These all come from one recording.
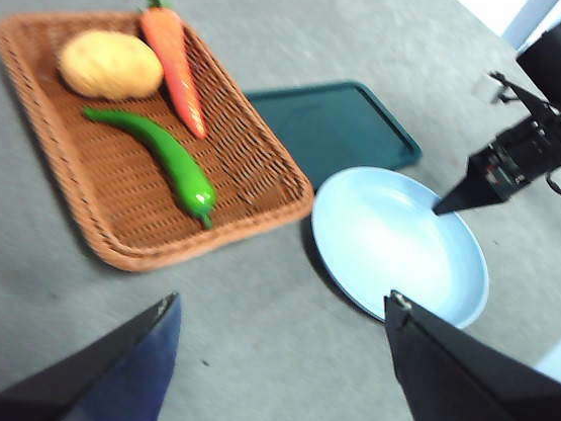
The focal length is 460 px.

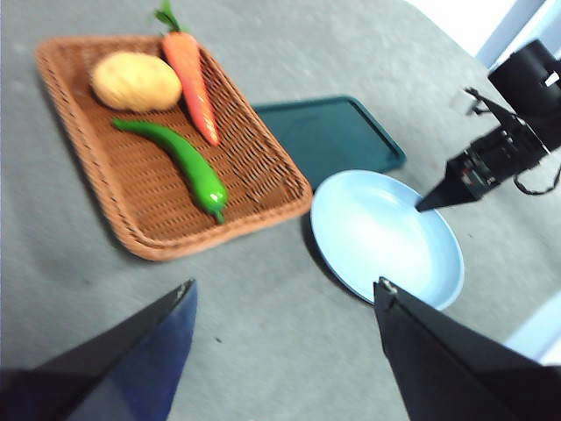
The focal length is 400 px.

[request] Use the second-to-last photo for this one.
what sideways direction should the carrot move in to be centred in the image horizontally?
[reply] right
